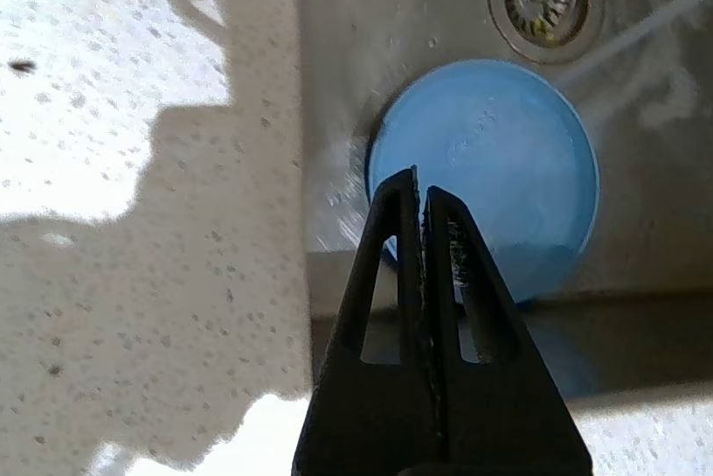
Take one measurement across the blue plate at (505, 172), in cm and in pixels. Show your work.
Actual size ~ 19.8 cm
Edges: (400, 95), (590, 234)
Size in pixels = sqrt((590 - 400)**2 + (234 - 95)**2) = 235 px
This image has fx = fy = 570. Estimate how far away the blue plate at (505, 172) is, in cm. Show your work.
Depth = focal length * actual size / size in pixels = 570 * 19.8 / 235 = 48.0 cm
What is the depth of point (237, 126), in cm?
23.0
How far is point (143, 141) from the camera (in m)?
0.22
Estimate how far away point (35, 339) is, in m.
0.21
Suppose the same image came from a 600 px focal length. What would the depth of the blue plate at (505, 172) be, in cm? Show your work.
Depth = focal length * actual size / size in pixels = 600 * 19.8 / 235 = 50.6 cm
